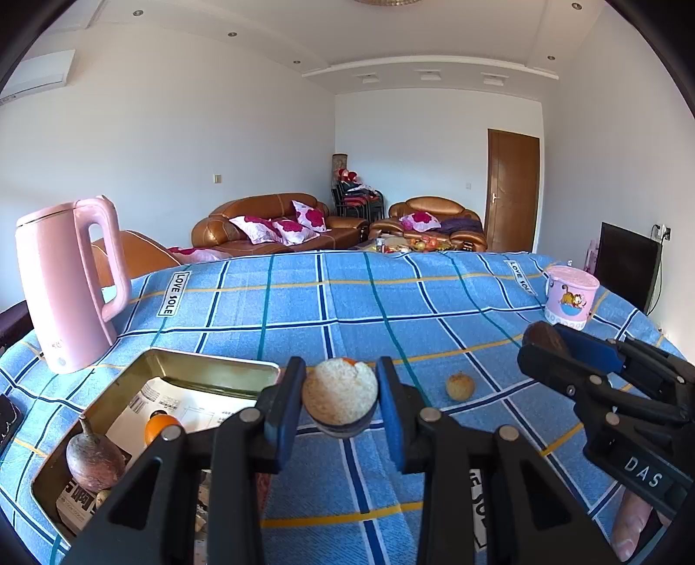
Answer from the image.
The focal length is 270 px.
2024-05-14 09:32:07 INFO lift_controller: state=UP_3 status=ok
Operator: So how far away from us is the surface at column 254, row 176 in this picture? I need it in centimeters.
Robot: 279
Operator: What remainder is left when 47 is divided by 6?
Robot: The remainder is 5.
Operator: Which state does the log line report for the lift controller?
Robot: UP_3
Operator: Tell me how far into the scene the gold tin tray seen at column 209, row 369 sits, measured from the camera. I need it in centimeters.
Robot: 21
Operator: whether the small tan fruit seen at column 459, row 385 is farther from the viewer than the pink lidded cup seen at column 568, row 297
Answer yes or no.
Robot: No
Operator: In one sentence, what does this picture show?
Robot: A black gripper holds a pale, round-topped object above a table with a blue plaid cloth in a living room.
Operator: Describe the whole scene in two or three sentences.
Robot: In the foreground, a gripper works over a blue plaid tablecloth that holds a pink kettle, a metallic tray with a few round items, and a pink cup with a cartoon on it. Behind the table is a living room with brown sofas, pink and white cushions, and a brown door. A dark screen stands on the right, and an air conditioner is mounted high on the left wall.
